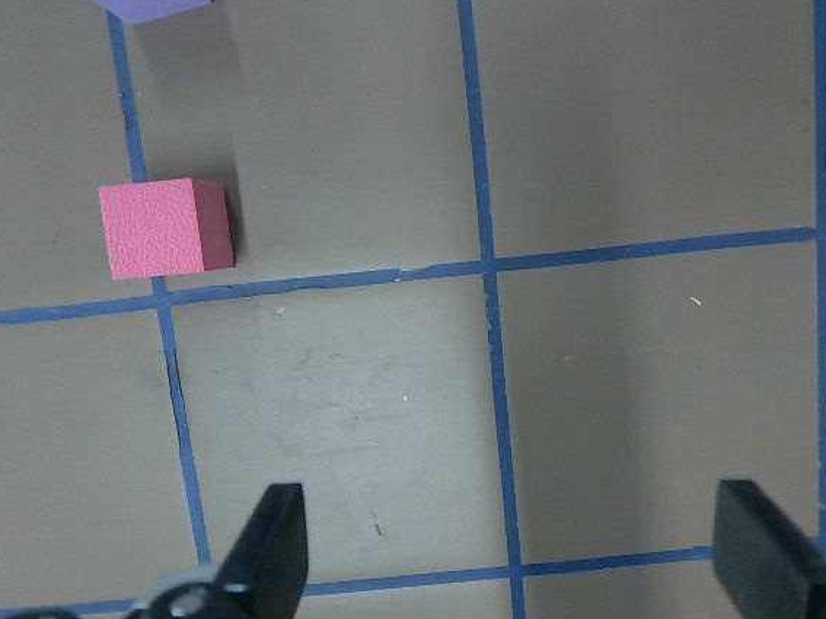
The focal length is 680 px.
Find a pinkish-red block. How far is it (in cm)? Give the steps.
Position in the image: (165, 225)
Edge pixels: (106, 233), (227, 221)
Size in the image = sqrt((227 - 106)^2 + (233 - 221)^2) = 122 px
Real size ≈ 7.7 cm
Depth = focal length * real size / size in the image = 680 * 7.7 / 122 = 42.9 cm
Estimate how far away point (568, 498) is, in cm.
52.0
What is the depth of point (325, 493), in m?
0.522
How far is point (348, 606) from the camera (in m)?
0.536
